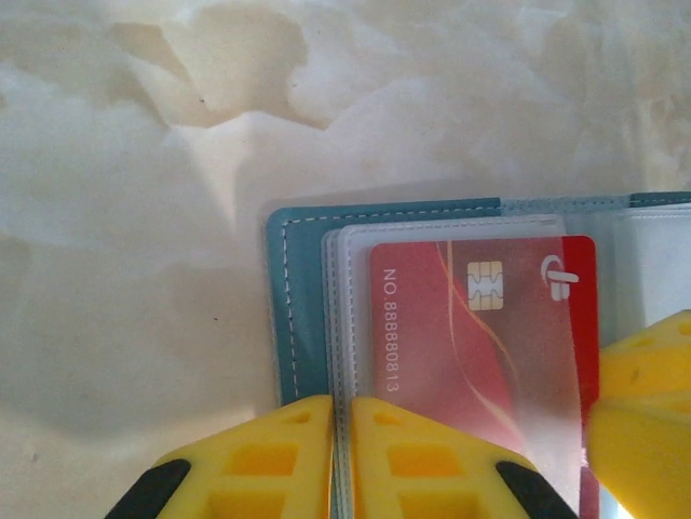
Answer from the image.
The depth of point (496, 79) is 12.1 cm.
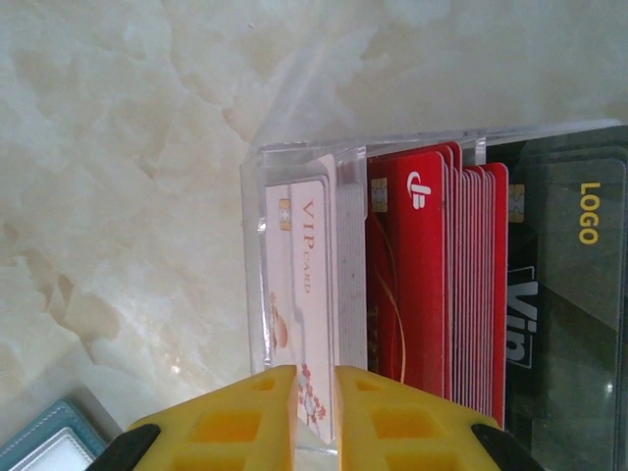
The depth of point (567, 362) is 10.1 cm.
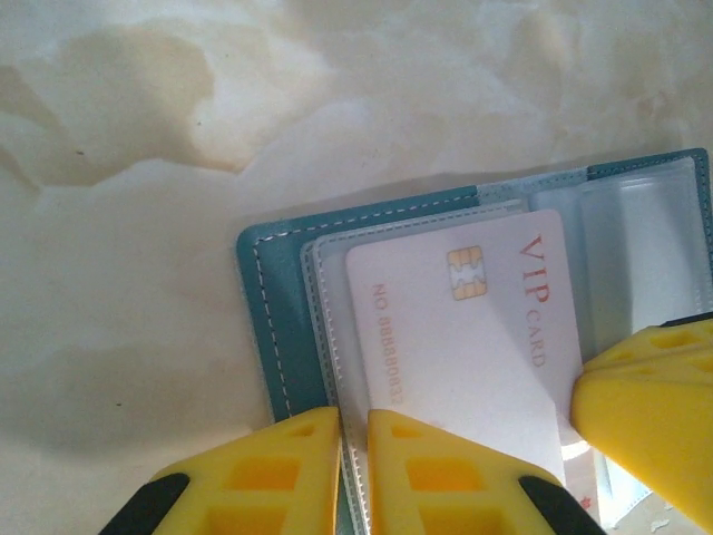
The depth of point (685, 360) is 9.9 cm.
